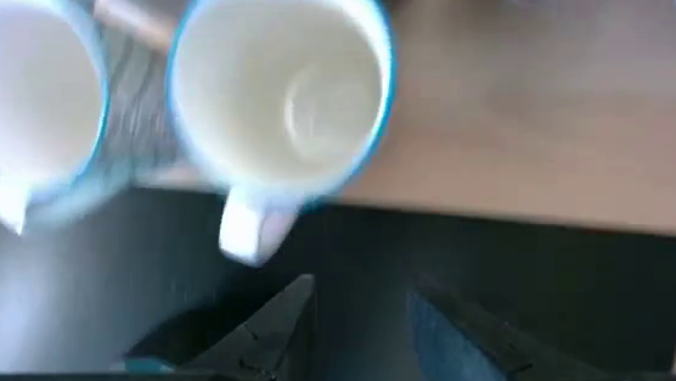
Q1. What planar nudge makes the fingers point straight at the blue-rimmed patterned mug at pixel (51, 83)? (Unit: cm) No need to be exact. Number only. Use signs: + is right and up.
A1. (-14, 5)

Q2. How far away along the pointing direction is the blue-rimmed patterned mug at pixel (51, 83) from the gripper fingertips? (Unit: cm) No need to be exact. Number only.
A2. 9

